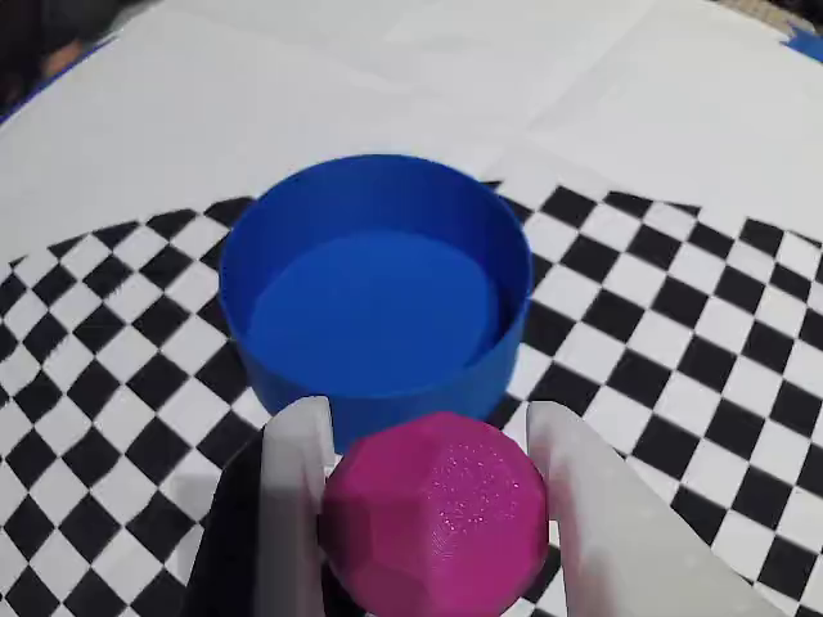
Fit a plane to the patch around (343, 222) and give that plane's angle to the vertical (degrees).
3 deg
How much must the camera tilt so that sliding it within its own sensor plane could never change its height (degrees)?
38 deg
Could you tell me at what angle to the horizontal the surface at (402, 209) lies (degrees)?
89 deg
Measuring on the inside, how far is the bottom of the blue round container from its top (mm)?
39 mm
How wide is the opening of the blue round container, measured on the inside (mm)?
99 mm
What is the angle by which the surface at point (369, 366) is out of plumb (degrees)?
88 deg
